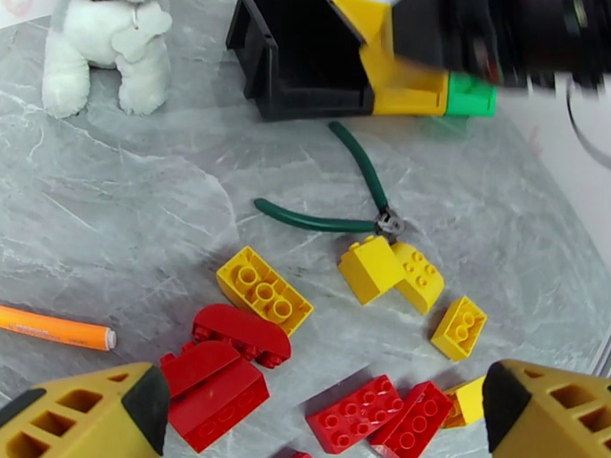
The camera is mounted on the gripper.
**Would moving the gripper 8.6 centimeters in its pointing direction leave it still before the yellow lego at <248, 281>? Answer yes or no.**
yes

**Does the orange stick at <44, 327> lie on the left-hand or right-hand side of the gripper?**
The answer is left.

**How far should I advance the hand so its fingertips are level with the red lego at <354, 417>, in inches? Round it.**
Around 3 inches forward.

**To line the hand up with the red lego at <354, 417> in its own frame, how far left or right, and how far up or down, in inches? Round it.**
The in-plane displacement from the gripper axis to the red lego at <354, 417> amounts to 1 inch right and 6 inches down.

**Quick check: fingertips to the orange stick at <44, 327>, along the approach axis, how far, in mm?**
Approx. 60 millimeters.

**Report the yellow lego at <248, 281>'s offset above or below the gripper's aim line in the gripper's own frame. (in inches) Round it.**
The up/down move of the end effector in its own frame that lines it up with the yellow lego at <248, 281> is 3 inches down.

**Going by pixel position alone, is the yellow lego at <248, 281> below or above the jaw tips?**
The yellow lego at <248, 281> appears above the jaw tips in the picture.

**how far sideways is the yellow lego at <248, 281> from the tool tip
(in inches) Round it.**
Should be 2 inches left.

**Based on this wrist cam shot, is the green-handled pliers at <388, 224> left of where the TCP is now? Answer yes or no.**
no

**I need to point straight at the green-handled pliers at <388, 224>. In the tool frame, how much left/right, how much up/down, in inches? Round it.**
The gripper should go 2 inches right and 3 inches down.

